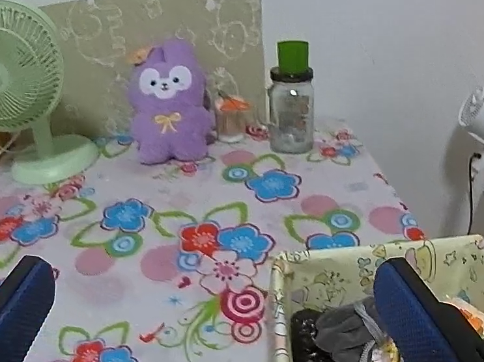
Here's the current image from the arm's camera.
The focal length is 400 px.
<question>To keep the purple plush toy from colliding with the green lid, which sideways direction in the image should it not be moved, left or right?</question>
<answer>right</answer>
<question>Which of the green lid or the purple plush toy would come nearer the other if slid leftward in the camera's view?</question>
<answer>the green lid</answer>
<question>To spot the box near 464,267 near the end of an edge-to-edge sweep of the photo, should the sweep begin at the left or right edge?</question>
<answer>left</answer>
